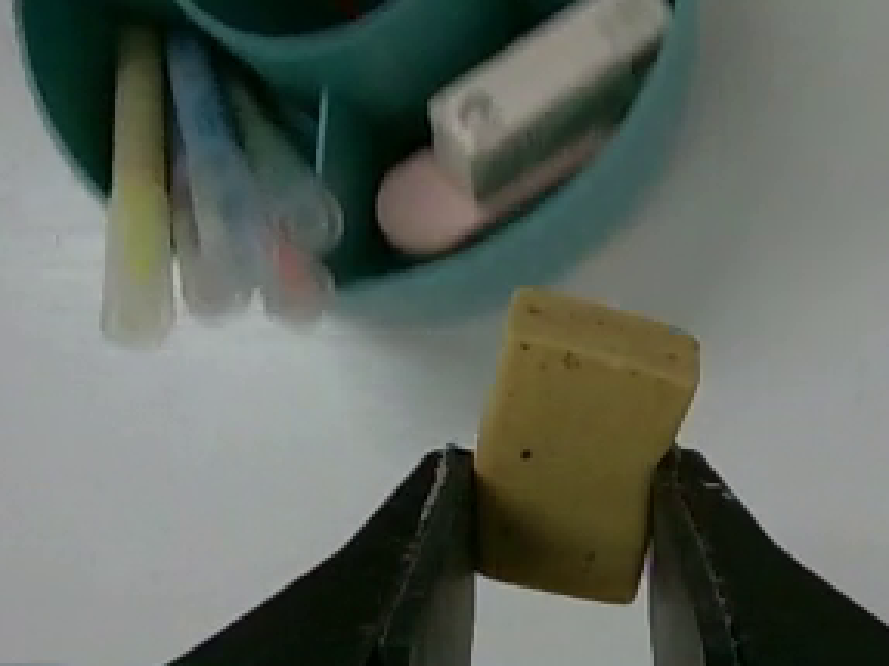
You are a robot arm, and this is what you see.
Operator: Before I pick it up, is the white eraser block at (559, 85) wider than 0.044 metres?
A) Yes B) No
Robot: B)
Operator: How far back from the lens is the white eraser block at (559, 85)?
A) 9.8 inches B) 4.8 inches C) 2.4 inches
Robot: A)
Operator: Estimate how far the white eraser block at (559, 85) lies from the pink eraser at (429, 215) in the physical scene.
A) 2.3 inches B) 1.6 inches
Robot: B)
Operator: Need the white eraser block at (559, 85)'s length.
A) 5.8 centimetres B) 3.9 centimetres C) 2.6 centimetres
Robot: A)
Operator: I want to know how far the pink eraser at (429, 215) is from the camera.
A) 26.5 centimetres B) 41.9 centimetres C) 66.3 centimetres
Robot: A)
